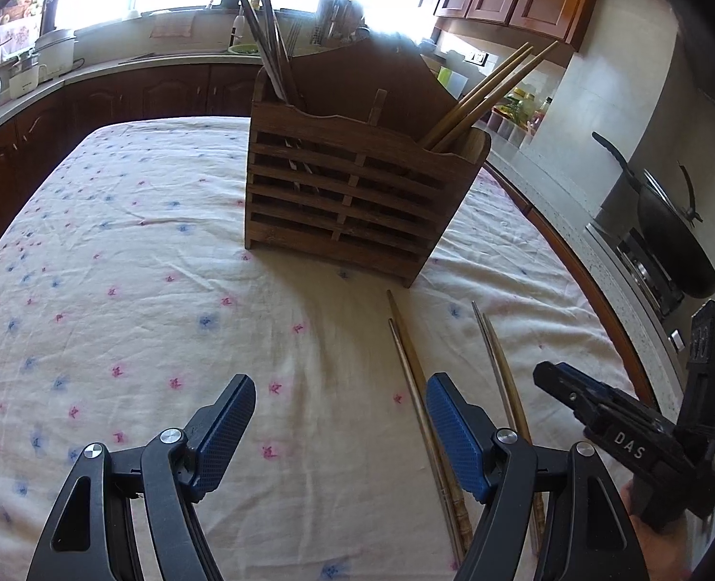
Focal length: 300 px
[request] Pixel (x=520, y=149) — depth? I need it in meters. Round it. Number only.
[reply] 0.81
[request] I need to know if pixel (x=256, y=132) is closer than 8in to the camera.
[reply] Yes
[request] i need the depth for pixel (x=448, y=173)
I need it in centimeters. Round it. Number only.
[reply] 17
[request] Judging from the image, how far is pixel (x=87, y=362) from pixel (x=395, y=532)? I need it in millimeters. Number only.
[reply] 200
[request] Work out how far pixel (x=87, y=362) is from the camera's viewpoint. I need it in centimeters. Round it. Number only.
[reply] 12
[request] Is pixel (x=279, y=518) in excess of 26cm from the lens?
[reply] No
